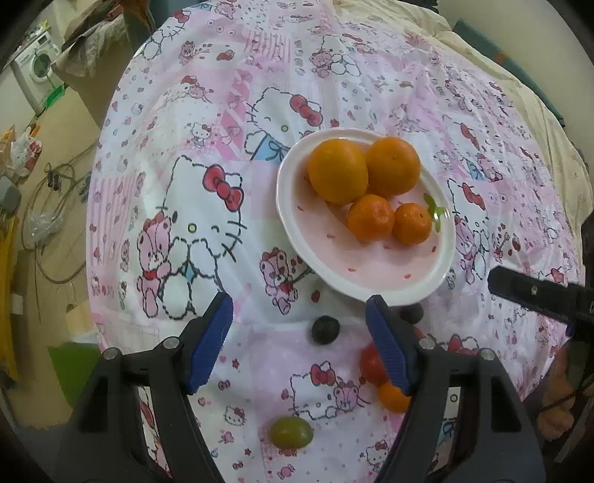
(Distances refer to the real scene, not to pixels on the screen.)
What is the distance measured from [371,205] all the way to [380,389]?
15.8 cm

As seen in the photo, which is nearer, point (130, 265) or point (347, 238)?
point (130, 265)

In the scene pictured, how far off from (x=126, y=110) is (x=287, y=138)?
21.6cm

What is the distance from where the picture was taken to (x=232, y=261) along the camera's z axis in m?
0.17

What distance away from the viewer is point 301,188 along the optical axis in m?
0.21

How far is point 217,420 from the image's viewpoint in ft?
0.41

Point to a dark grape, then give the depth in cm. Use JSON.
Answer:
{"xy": [326, 329], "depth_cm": 17.0}

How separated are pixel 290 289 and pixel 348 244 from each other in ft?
0.22

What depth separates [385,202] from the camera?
0.19 metres

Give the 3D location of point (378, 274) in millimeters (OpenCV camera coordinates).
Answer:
(74, 33, 199)

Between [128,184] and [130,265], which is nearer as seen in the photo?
[130,265]

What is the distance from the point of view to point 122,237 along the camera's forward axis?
171mm

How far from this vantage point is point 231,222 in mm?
180

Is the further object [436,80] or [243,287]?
[436,80]

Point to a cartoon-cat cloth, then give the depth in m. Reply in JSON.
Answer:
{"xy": [186, 149], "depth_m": 0.181}

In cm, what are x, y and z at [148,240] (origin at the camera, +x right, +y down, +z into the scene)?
(-12.3, 0.1, 16.0)

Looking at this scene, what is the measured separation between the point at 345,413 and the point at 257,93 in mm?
354

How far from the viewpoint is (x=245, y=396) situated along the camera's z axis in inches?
5.45

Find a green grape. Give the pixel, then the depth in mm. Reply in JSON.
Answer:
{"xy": [291, 433], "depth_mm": 119}

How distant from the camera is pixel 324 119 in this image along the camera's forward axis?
255mm
